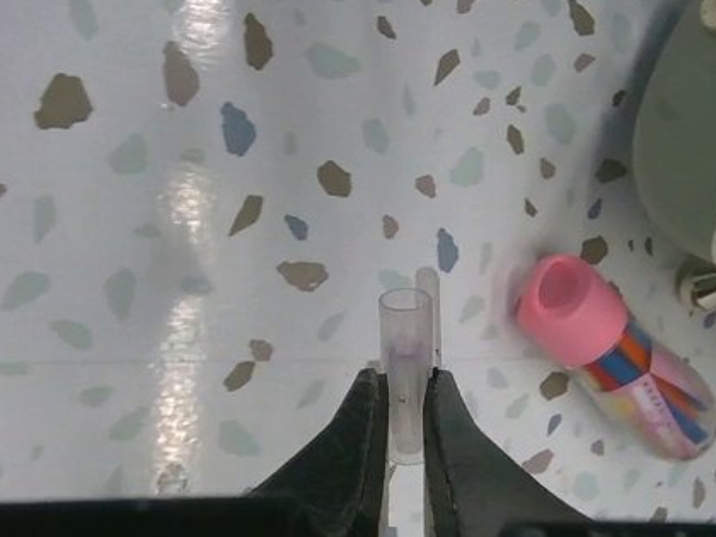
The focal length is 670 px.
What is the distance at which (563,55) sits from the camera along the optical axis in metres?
0.311

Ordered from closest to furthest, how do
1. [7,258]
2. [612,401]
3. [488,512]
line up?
1. [488,512]
2. [7,258]
3. [612,401]

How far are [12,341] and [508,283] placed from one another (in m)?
0.203

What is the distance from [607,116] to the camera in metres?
0.327

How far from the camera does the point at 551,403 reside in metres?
0.331

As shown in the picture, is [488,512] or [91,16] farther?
[91,16]

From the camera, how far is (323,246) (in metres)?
0.270

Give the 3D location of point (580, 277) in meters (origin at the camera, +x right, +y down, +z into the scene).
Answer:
(0.097, 0.004, 0.286)

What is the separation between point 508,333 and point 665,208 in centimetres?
9.2

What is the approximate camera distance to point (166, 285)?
24.6 centimetres

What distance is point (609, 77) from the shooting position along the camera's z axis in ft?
1.064

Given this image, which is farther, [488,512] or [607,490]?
[607,490]

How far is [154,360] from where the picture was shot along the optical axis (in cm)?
24.7

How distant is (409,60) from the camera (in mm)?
278

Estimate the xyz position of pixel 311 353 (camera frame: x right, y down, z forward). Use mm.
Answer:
(-19, 35, 273)

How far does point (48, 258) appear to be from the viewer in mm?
230

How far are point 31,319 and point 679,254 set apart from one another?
31.5 centimetres

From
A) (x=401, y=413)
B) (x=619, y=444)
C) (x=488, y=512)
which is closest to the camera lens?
(x=488, y=512)

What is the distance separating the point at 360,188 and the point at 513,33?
0.334 ft

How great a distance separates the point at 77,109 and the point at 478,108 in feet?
0.523

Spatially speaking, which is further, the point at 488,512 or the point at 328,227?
the point at 328,227

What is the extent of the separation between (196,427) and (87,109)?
118mm

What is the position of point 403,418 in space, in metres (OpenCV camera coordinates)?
(0.010, 0.032, 0.142)
